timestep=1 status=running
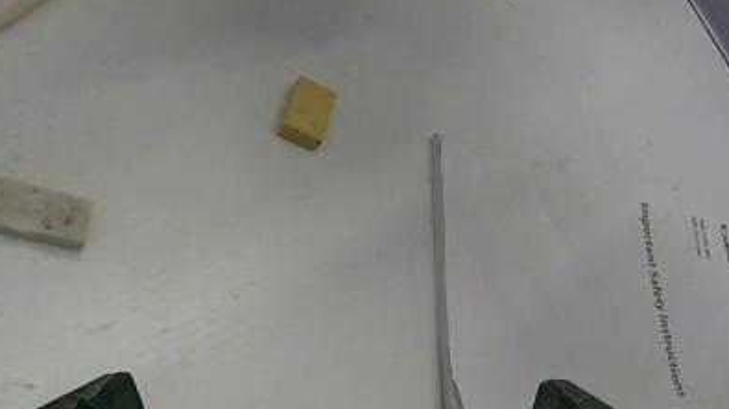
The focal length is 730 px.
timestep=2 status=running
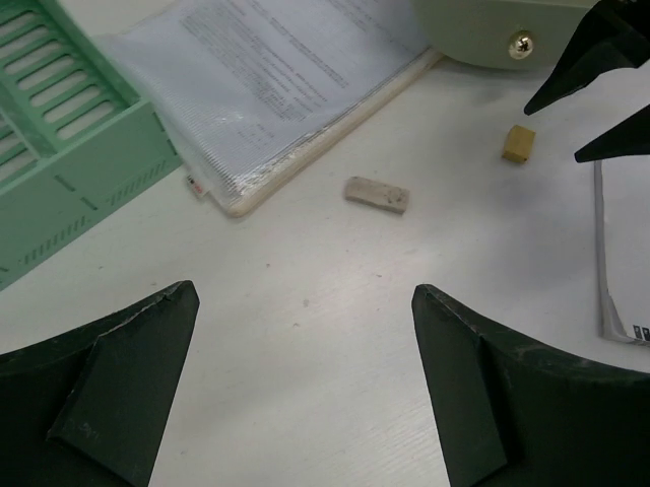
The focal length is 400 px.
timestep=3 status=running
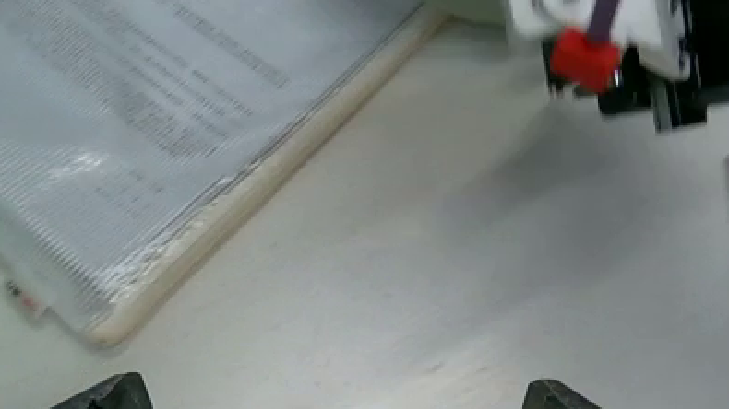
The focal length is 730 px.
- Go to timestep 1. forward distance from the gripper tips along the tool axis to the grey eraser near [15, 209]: 14 cm
